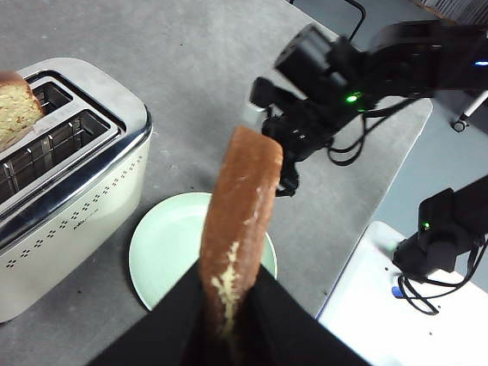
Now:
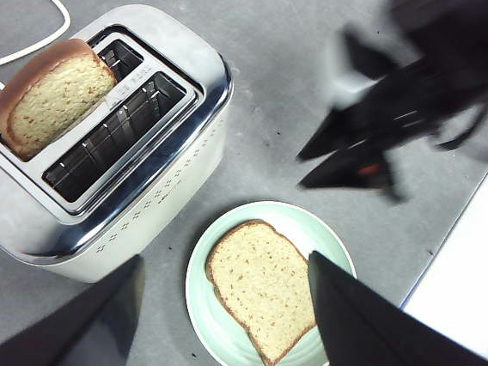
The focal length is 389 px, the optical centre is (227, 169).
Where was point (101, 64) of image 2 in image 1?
[33, 97]
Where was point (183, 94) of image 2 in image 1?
[106, 129]
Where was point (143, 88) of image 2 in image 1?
[69, 123]
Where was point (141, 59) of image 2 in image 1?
[70, 99]
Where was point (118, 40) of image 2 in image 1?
[51, 83]
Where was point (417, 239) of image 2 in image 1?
[313, 281]
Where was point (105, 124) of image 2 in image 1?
[29, 149]
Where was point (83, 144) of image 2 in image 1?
[5, 165]
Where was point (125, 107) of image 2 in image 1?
[50, 137]
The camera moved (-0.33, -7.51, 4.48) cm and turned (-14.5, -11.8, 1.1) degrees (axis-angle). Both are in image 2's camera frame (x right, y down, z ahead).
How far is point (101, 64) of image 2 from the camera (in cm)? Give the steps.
In image 1: (33, 97)
Lens distortion: small
With the camera's turn undone = (33, 97) rotated by (14.5, 11.8, -1.1) degrees = (112, 1)
Shift in y = 1 - 64 = -63 px
Pixels from centre = 1 - 169 = -168 px
Depth = (focal length * move down - pixels from centre * move ahead) / shift = (389 * (-7.51) - (-168) * 4.48) / (-63) = (-2921.39 - (-752.64)) / (-63) = -2168.75 / (-63) = 34.4 cm
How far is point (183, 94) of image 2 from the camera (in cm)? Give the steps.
In image 1: (106, 129)
Lens distortion: small
With the camera's turn undone = (106, 129) rotated by (14.5, 11.8, -1.1) degrees = (184, 30)
Shift in y = 30 - 94 = -64 px
Pixels from centre = 30 - 169 = -139 px
Depth = (focal length * move down - pixels from centre * move ahead) / shift = (389 * (-7.51) - (-139) * 4.48) / (-64) = (-2921.39 - (-622.72)) / (-64) = -2298.67 / (-64) = 35.9 cm
